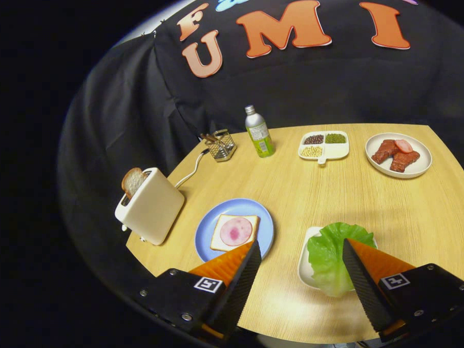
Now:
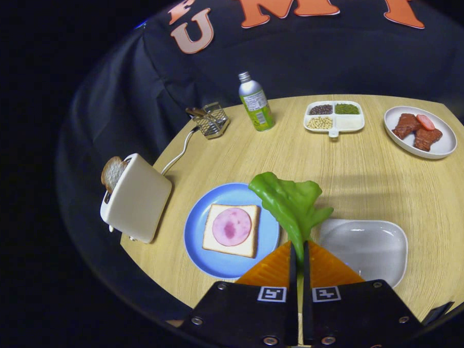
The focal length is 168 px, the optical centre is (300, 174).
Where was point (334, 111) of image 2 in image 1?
[324, 141]
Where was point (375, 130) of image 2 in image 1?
[357, 157]
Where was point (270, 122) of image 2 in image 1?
[271, 150]
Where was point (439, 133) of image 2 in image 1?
[416, 155]
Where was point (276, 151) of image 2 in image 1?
[275, 175]
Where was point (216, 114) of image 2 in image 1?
[225, 140]
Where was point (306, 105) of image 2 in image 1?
[301, 135]
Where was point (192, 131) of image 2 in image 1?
[203, 153]
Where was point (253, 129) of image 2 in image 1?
[257, 156]
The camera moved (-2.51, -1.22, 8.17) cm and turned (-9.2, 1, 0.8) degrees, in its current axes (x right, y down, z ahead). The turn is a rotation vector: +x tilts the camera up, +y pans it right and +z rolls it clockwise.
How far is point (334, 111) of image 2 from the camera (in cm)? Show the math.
Match in image 1: (324, 141)
Lens distortion: too large to triangulate
Depth by eye ≈ 41.9 cm
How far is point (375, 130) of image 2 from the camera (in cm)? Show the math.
Match in image 1: (357, 157)
Lens distortion: too large to triangulate
Depth by eye ≈ 36.5 cm
